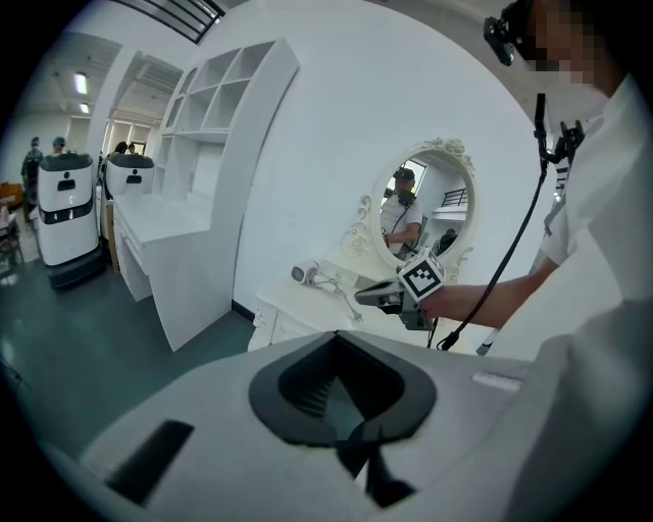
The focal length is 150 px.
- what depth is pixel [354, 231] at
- 75 cm.
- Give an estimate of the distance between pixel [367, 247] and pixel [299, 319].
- 49 cm.
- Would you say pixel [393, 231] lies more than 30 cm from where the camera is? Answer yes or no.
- Yes.
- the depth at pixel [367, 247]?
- 76 cm.
